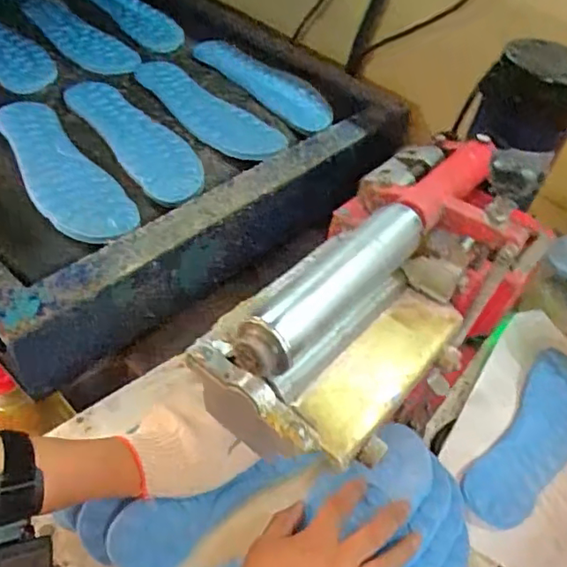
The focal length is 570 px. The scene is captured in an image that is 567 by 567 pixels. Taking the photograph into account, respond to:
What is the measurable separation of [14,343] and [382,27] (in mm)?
686

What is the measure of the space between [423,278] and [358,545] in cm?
21.2

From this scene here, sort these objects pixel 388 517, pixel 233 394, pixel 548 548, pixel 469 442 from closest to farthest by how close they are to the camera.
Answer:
pixel 233 394, pixel 388 517, pixel 548 548, pixel 469 442

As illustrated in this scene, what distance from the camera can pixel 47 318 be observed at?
0.489 metres

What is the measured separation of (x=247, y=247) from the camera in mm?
659

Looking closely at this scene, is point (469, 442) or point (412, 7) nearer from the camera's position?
point (469, 442)

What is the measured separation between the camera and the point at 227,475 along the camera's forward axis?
18.72 inches

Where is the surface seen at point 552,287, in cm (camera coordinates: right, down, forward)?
(32.3, 0.5, 68.7)

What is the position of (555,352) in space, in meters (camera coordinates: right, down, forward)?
(0.307, 0.078, 0.645)

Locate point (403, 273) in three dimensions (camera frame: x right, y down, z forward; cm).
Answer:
(9.0, -0.7, 43.0)

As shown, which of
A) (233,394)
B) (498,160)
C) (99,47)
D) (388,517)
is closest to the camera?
(233,394)

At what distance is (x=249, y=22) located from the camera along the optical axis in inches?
34.73

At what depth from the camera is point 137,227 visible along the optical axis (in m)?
0.570

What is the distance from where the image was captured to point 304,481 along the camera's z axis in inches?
20.09

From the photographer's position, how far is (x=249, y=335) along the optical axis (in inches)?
12.49

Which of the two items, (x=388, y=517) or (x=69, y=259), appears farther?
(x=69, y=259)

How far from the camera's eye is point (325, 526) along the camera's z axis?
44.6cm

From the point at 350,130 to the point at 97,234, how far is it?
0.358m

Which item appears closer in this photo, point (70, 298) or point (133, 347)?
point (70, 298)

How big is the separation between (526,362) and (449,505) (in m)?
0.218

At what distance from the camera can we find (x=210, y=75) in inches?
30.92

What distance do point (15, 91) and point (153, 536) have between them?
1.925 feet

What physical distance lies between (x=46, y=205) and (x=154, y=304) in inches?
5.72
